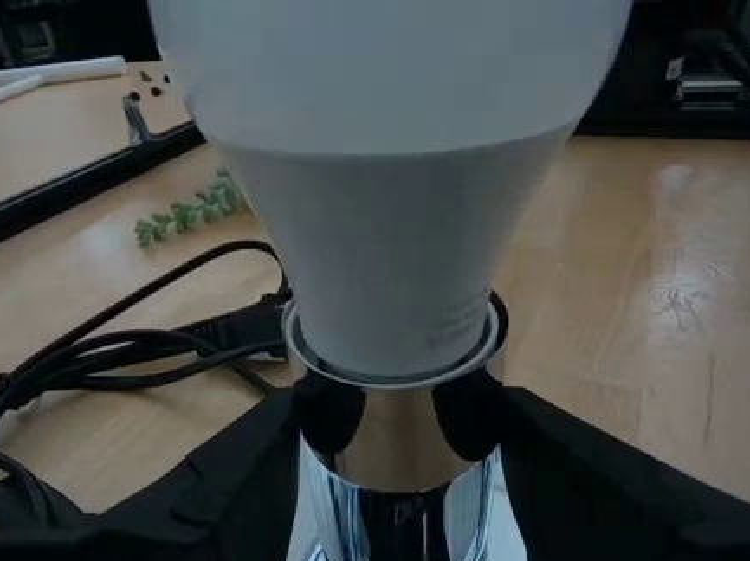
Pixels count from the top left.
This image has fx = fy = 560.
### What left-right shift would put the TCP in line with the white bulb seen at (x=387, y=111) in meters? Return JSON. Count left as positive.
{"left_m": 0.006}

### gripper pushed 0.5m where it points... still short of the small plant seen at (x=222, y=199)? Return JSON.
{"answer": false}

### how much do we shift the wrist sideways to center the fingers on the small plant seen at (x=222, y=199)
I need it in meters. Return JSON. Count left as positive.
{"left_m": 0.094}

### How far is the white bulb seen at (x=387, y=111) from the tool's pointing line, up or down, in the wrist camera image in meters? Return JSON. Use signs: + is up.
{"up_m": 0.055}

